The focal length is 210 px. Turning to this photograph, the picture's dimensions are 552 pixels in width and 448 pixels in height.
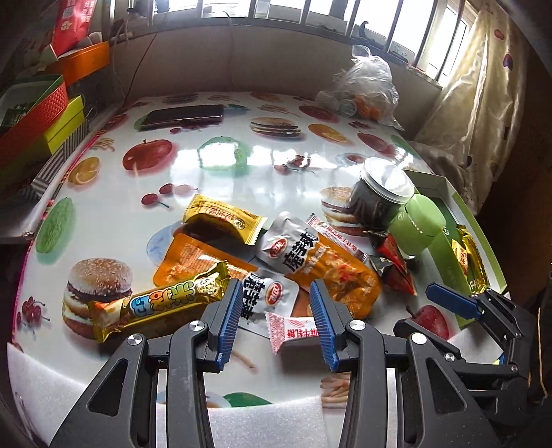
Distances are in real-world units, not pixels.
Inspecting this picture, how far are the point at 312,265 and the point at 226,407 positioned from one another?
0.139 meters

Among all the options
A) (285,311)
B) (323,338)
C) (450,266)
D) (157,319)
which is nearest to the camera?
(323,338)

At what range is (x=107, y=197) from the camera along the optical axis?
206 mm

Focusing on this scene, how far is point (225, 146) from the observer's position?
0.295m

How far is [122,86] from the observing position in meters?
0.361

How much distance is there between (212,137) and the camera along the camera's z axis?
1.003 ft

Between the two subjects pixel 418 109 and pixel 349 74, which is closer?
pixel 349 74

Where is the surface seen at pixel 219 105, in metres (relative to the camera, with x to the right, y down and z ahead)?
(-0.111, -0.259, 0.369)

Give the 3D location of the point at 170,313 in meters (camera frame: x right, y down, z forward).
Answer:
(-0.078, 0.062, 0.137)

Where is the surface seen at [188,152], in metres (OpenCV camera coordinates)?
(-0.123, -0.114, 0.275)

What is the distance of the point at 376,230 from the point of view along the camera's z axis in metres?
0.236

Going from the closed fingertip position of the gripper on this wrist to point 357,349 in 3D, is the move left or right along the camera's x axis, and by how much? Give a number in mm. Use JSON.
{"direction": "right", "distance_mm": 33}

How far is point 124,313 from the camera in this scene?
0.123 metres

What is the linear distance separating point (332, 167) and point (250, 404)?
1.018ft

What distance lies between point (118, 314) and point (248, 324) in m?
0.106

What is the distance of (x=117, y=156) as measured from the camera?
0.255 meters

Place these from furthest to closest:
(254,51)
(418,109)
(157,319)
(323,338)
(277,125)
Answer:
(418,109) > (254,51) > (277,125) > (157,319) > (323,338)

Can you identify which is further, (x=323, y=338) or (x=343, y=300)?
(x=343, y=300)

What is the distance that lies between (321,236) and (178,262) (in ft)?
0.436

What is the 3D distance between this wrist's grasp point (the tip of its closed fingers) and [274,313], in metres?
0.048

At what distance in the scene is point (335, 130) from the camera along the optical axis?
0.392 metres

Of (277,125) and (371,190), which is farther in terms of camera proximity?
(277,125)

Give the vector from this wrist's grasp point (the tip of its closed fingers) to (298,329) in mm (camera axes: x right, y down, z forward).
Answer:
(18, 37, 14)

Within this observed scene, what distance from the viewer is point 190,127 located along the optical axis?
32.0 centimetres

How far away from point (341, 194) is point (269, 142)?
14.3 centimetres

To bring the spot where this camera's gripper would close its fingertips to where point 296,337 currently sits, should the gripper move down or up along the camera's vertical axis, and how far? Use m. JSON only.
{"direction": "down", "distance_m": 0.042}

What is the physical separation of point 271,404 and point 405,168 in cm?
44.1
